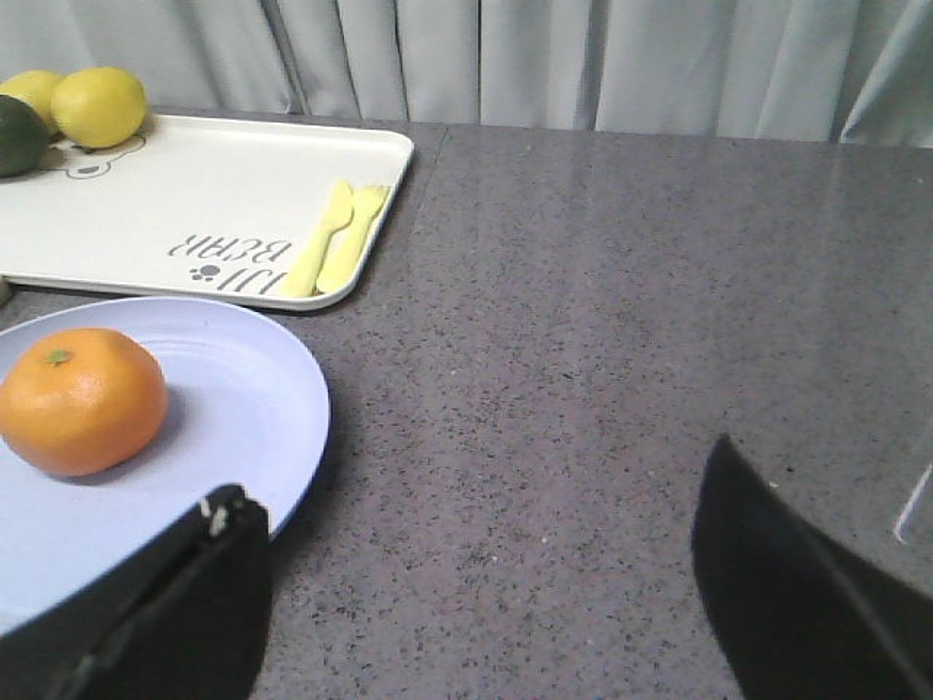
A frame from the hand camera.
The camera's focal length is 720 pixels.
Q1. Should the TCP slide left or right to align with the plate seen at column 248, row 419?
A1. left

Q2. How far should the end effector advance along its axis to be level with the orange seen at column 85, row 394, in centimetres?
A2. 20.1

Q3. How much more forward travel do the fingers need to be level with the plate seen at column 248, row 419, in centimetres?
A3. 24.9

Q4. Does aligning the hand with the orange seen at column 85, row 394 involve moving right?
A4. No

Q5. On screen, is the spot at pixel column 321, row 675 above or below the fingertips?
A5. Below

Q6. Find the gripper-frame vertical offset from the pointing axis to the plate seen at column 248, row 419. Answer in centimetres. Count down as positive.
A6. 10.9

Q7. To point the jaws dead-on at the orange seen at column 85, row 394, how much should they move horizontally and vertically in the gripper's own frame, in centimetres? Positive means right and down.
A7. [-17.6, 7.1]

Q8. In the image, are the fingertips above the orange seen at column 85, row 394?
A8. No

